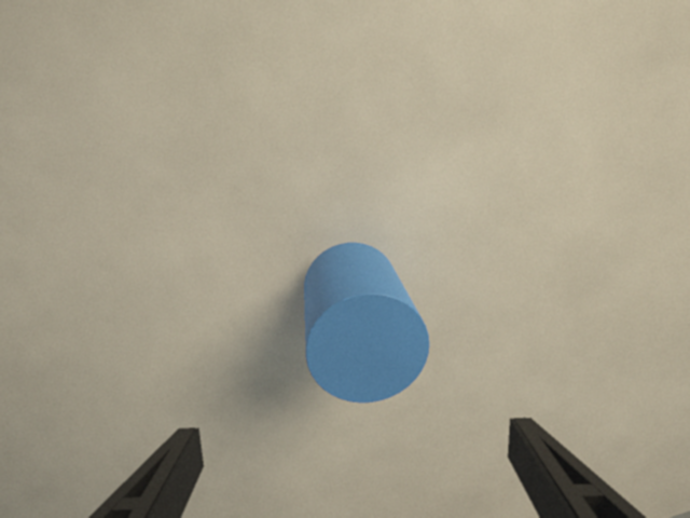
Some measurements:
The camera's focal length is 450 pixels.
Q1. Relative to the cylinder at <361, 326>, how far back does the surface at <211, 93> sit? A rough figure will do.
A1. 3 centimeters

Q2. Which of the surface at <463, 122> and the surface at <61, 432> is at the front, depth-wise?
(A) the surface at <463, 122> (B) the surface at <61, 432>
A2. (A)

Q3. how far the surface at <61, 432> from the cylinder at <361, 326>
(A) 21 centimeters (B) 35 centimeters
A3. (A)

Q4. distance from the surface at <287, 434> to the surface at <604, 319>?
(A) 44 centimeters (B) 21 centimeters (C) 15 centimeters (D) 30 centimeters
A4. (B)

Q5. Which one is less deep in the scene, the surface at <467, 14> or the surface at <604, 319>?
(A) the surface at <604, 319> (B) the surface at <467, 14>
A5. (B)

